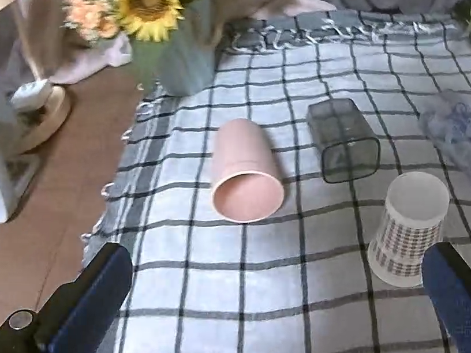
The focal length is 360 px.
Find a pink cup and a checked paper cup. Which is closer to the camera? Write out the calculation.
Pink cup: pixel (246, 189), depth ≈ 37.9 cm
Checked paper cup: pixel (417, 205), depth ≈ 25.6 cm
Compare the depths: 25.6 < 37.9
Answer: checked paper cup
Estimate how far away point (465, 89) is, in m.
0.49
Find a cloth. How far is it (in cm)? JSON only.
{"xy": [272, 319], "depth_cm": 29.1}
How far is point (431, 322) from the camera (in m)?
0.26
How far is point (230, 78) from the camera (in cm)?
58.7
